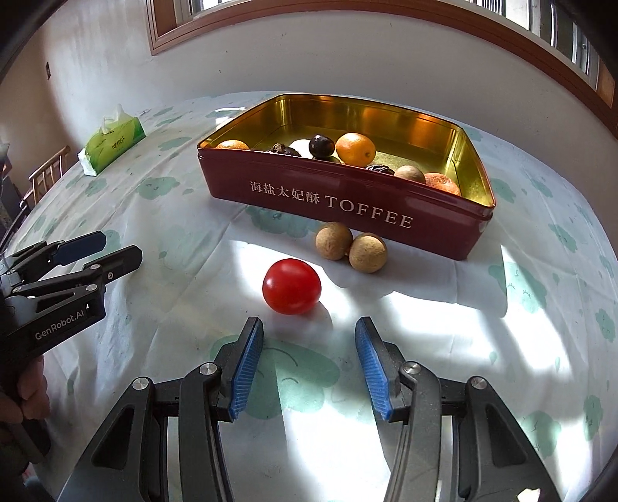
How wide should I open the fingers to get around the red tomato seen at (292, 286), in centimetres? 3.1 cm
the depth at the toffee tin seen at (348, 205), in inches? 6.2 in
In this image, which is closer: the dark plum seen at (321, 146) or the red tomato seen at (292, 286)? the red tomato
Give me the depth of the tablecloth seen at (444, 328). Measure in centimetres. 12.2 cm
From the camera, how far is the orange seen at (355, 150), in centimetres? 19.9 cm
